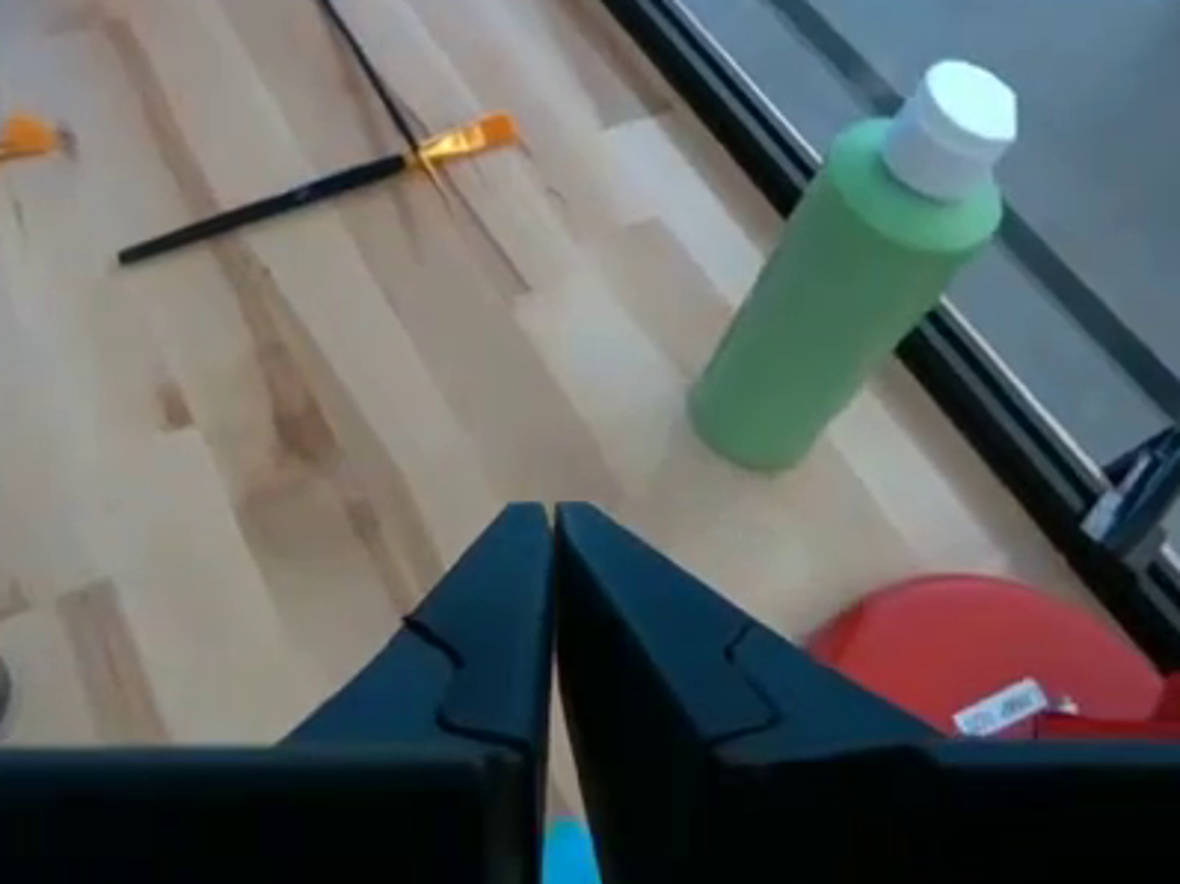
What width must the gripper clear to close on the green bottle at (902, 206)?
About 4.7 cm across.
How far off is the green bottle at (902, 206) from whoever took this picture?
Somewhere near 25.8 cm.
